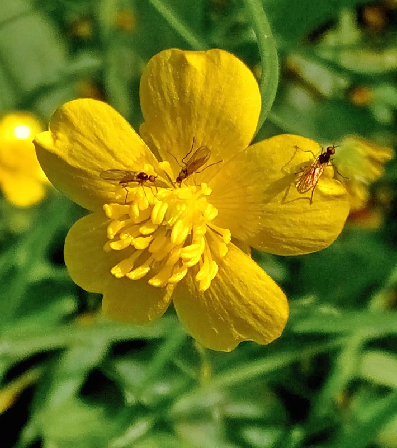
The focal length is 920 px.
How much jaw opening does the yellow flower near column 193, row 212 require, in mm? 22 millimeters
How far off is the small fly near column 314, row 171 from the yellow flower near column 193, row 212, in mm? 9 millimeters
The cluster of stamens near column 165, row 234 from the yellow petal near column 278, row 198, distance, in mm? 9 millimeters
